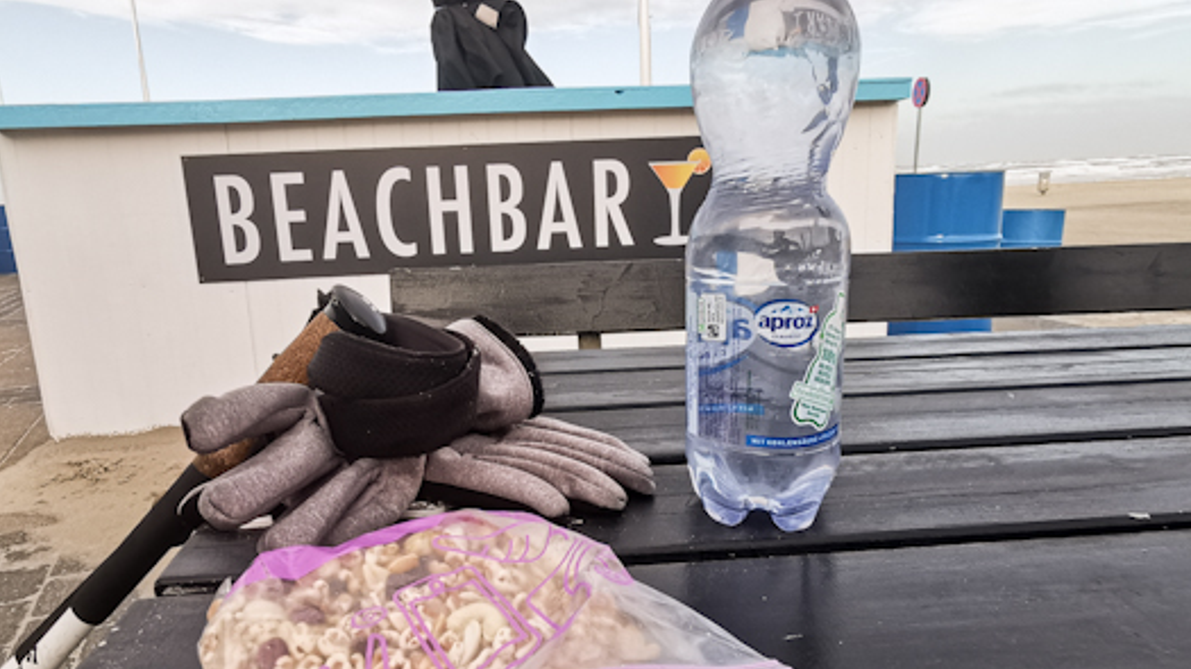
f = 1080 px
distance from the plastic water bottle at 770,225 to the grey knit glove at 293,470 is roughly 268 millimeters
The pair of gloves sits 485 millimeters from the camera.
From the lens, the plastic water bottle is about 557 millimeters away.
